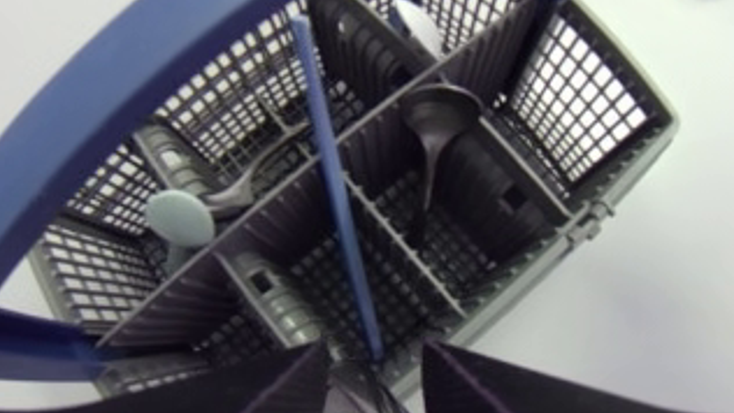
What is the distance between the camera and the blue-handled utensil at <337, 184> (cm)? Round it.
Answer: 17 cm
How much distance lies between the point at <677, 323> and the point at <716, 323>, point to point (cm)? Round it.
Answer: 3 cm
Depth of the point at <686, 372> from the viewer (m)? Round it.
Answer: 0.26 m
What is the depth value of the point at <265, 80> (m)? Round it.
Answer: 0.25 m
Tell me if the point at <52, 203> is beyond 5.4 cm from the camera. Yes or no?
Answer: yes
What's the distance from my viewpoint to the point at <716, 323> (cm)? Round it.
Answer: 26 cm
